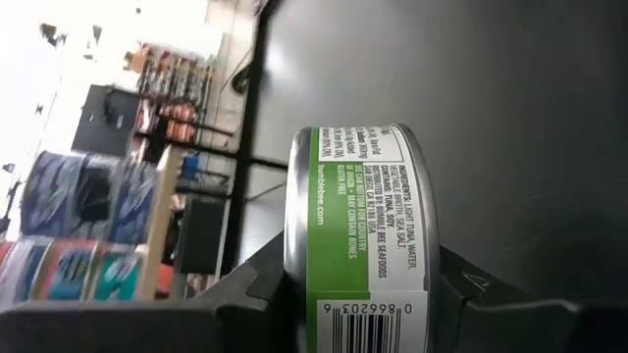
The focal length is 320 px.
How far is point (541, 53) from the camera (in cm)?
16.8
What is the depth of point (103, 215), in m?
0.28
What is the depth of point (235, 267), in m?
0.52
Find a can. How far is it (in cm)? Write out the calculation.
Position in the image: (360, 246)
Endpoints: (285, 238), (438, 238)
Apparent size = 438 - 285 = 153 px
Physical size ≈ 3.4 cm
Distance from the camera = focal length · physical size / apparent size = 320 · 3.4 / 153 = 7.1 cm
